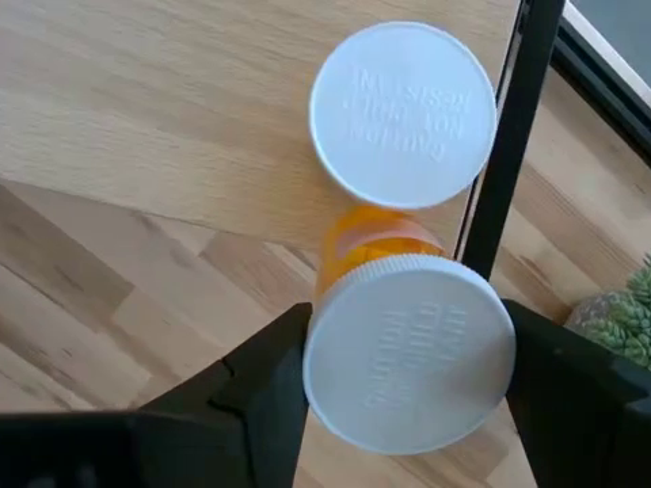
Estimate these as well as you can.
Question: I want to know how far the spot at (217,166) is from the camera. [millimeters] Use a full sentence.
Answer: The camera is separated from the spot at (217,166) by 169 mm.

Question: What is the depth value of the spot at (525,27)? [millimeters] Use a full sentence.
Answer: From where the picture was taken, the spot at (525,27) is about 138 mm away.

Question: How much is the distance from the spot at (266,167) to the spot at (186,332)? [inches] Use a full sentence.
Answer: A string stretched from the spot at (266,167) to the spot at (186,332) would measure 7.7 in.

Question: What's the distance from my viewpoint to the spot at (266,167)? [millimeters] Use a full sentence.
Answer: The camera sees the spot at (266,167) at a depth of 169 mm.

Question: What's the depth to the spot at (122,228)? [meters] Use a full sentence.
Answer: The z-distance from the camera to the spot at (122,228) is 0.314 m.

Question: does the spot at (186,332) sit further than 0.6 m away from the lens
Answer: no

